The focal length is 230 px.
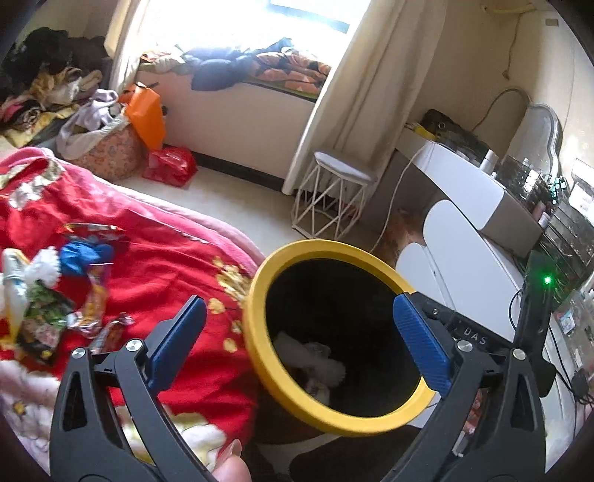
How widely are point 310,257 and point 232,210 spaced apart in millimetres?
1004

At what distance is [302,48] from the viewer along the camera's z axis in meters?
1.081

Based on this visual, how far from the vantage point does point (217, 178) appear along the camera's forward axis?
143.1cm

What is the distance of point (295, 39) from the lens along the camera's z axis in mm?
1072

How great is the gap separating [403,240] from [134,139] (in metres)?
1.616

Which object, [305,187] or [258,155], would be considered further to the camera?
[258,155]

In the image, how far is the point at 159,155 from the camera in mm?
1165

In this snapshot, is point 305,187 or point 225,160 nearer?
point 305,187

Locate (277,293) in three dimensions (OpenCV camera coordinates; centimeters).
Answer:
(-2.5, 7.4, 28.9)

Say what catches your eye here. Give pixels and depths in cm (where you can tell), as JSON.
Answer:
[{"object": "bin", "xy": [256, 334], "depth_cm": 18.5}, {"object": "white wire-frame stool", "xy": [334, 193]}, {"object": "red blanket", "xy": [156, 260], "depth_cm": 22.9}, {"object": "red bag", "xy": [171, 165], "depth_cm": 118.9}, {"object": "orange bag", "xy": [145, 115], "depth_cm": 99.0}]

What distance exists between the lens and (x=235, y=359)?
0.644 ft

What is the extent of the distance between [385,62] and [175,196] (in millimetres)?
1390

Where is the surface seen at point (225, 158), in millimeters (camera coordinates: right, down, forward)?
(-485, -530, 1448)

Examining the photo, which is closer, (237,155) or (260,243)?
(260,243)

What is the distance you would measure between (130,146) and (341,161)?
122.7 centimetres

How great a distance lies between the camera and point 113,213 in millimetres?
233

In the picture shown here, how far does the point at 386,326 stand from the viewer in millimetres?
337

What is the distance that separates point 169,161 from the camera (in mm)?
1194
